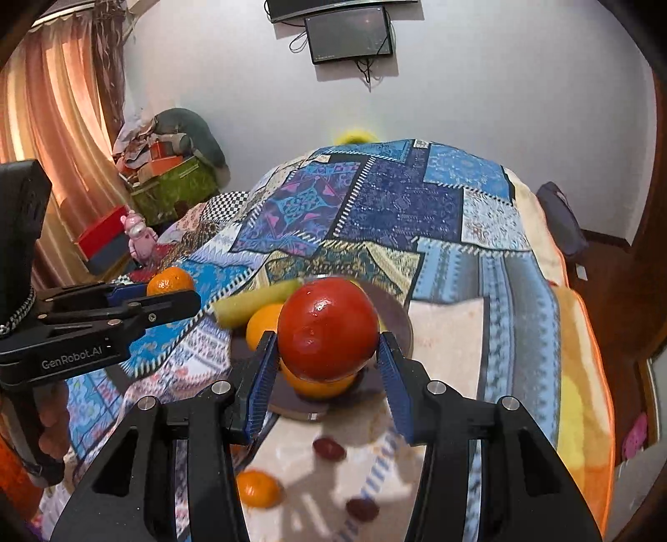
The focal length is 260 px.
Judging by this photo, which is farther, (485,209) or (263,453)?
(485,209)

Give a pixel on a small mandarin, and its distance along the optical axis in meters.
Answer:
(259, 488), 0.135 meters

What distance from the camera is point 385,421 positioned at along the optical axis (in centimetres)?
19.2

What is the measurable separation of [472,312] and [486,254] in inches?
5.93

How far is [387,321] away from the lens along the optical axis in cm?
27.1

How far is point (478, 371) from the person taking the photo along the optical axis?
0.192 meters

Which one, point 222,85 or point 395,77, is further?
point 222,85

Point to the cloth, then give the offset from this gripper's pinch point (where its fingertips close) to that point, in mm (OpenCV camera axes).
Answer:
[492,267], offset (232, -49, 178)

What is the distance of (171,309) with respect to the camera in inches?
5.27

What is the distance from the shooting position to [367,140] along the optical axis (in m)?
1.218

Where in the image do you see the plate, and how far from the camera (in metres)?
(396, 321), 0.268 metres

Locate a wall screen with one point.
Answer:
(348, 40)

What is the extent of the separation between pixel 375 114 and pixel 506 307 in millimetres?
1250

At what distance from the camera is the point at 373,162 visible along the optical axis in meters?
0.522

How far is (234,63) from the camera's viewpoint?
1043 mm

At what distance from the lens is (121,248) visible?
2.711ft

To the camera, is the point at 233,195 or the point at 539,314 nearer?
the point at 539,314

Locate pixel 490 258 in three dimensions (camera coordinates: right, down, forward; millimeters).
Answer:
(242, -26, 325)

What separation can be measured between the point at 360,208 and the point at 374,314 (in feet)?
1.215

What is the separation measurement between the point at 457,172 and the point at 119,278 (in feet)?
3.612

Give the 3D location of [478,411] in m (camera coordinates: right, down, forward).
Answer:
(0.048, 0.043, 0.063)
